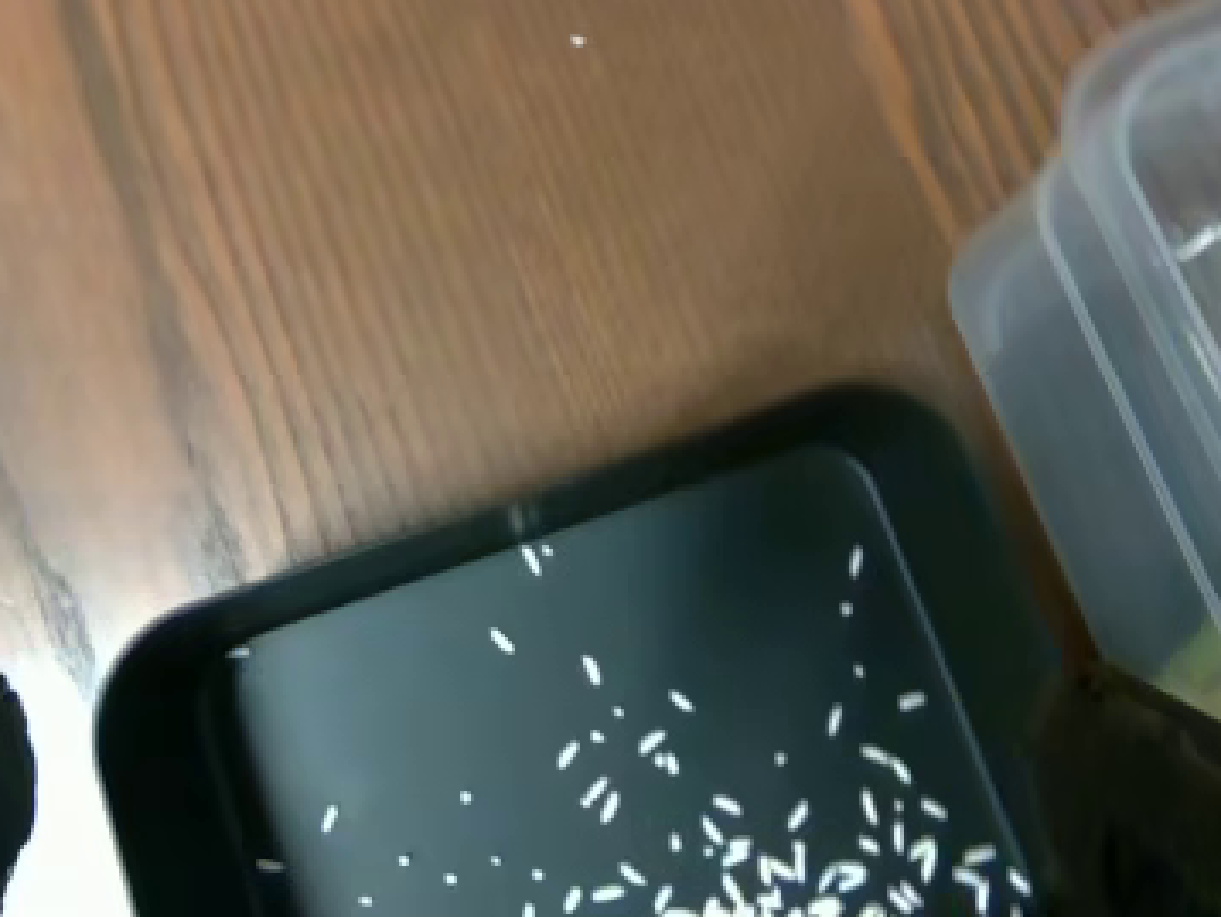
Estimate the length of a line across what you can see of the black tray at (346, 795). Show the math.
True span ≈ 20.4 cm
Opposite edges: (113, 672), (1054, 663)
Span in the image = sqrt((1054 - 113)^2 + (672 - 663)^2) = 941 px
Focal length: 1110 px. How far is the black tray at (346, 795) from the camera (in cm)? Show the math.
Depth = focal length * true span / span in the image = 1110 * 20.4 / 941 = 24.1 cm
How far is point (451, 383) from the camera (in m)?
0.27
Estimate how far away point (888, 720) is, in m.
0.26
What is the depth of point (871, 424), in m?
0.26
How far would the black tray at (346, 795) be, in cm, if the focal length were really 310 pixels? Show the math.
Depth = focal length * true span / span in the image = 310 * 20.4 / 941 = 6.7 cm
